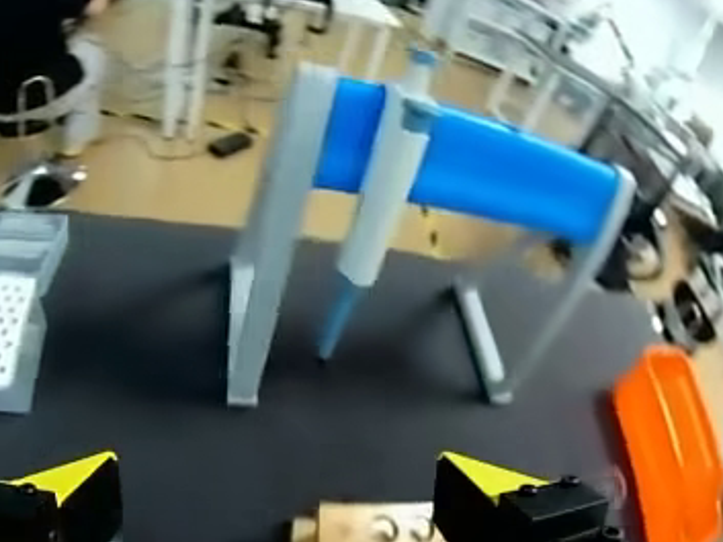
Depth to the point at (248, 189), please. [feet] Round it.
6
does the camera sit more than 10 ft from the point at (261, 121)
Write 1 for yes and 0 for no.
0
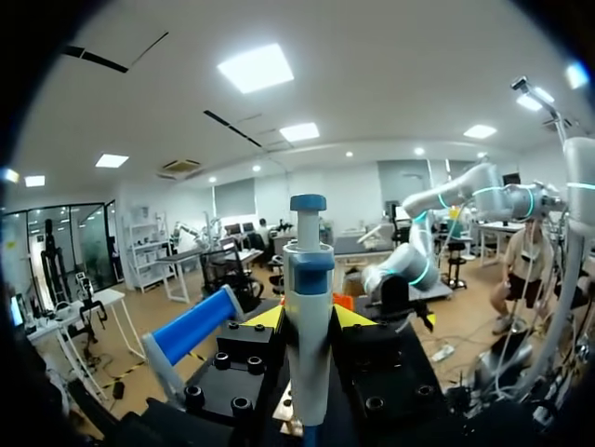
Depth to the point at (346, 105), please. [feet] Round it.
8
does the camera sit more than 4 ft from the point at (192, 134)
Write 1 for yes and 0 for no.
1
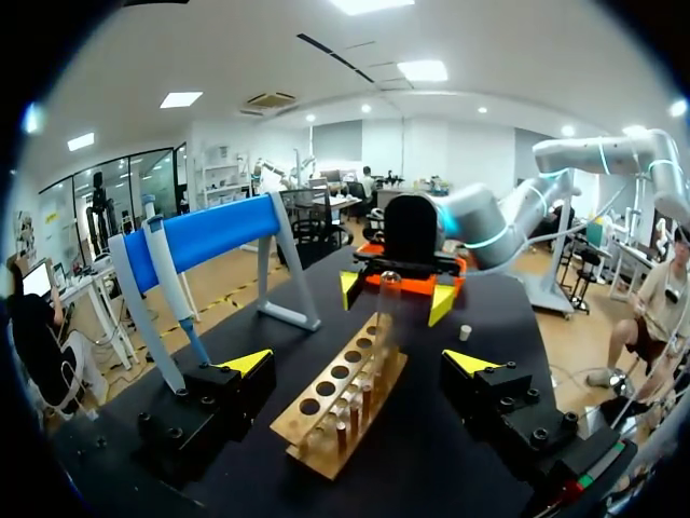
Depth to the point at (400, 162), please. [feet] Round it.
16
does the camera sit more than 0.62 ft from the point at (272, 380)
Write 1 for yes and 0 for no.
0
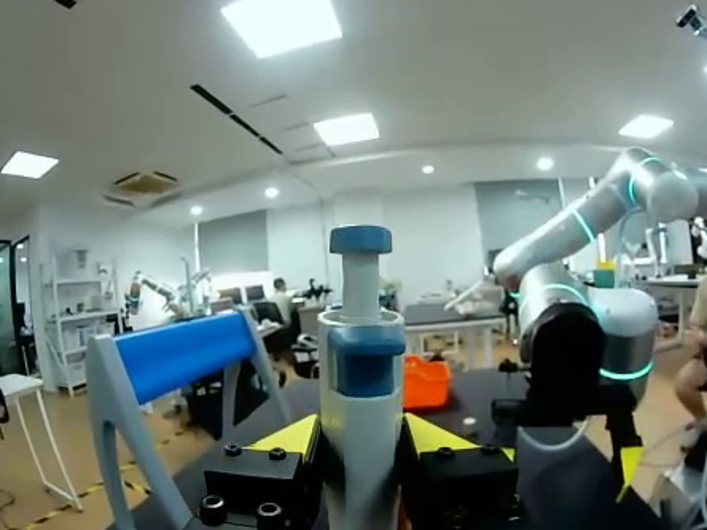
Depth to the point at (191, 307), please. [feet] Round it.
10
does the camera sit more than 10 ft from the point at (271, 339)
Write 1 for yes and 0 for no.
1
